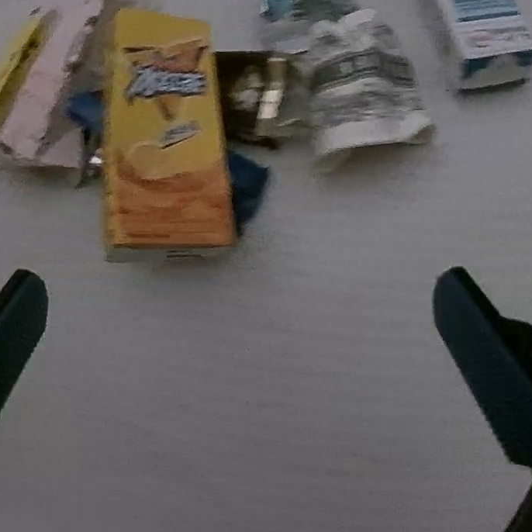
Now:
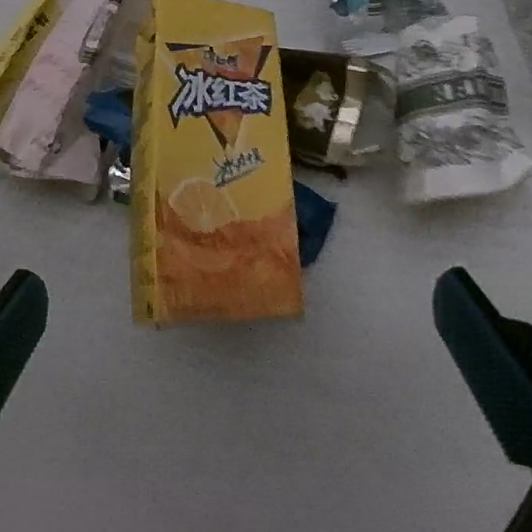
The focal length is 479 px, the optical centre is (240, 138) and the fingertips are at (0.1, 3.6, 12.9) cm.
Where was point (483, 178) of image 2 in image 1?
[377, 131]
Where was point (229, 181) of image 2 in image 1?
[172, 144]
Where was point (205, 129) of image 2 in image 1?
[154, 107]
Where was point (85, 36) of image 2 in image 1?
[67, 53]
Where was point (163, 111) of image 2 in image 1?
[121, 94]
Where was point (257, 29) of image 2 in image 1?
[195, 34]
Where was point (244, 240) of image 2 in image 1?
[184, 186]
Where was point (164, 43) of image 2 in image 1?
[122, 48]
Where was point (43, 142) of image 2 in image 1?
[37, 136]
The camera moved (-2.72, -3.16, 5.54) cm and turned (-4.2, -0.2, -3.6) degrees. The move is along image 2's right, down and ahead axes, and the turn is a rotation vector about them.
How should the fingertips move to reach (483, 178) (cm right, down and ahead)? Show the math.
In image 1: (377, 131)
Lens distortion: too large to triangulate
Estimated depth: about 17.0 cm
Right of the camera: about 9.5 cm
Down from the camera: about 1.6 cm
From the fingertips = (right, down, depth) - fingertips = (9.5, 1.6, 17.0) - (0.1, 3.6, 12.9) = (9.4, -2.0, 4.1) cm
Would the fingertips close on that exact spot? no
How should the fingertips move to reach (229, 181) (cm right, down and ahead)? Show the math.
In image 1: (172, 144)
Lens distortion: small
Without the rotation = (172, 144) rotated by (4.2, 0.2, 3.6) degrees = (174, 105)
Parallax in y = 105 - 181 = -76 px
Pixels from centre = 105 - 138 = -33 px
Depth = (focal length * move down - pixels from centre * move ahead) / parallax = (479 * (-3.16) - (-33) * 5.54) / (-76) = (-1513.64 - (-182.82)) / (-76) = -1330.82 / (-76) = 17.5 cm
Right of the camera = (x - centre x) * depth / focal length = (229 - 240) * 17.5 / 479 = -0.4 cm
Down from the camera = (y - centre y) * depth / focal length = (181 - 138) * 17.5 / 479 = 1.6 cm
From the fingertips = (right, down, depth) - fingertips = (-0.4, 1.6, 17.5) - (0.1, 3.6, 12.9) = (-0.5, -2.0, 4.6) cm
Would the fingertips close on that exact spot? no
